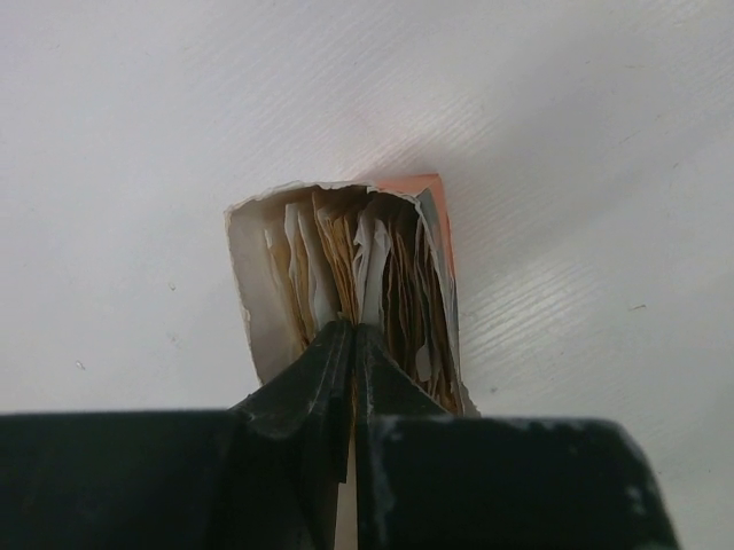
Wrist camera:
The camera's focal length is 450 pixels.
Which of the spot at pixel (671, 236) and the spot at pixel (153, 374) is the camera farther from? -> the spot at pixel (153, 374)
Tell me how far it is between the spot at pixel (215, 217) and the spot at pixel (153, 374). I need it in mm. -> roughly 114 millimeters
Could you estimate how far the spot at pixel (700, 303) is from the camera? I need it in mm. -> roughly 233 millimeters
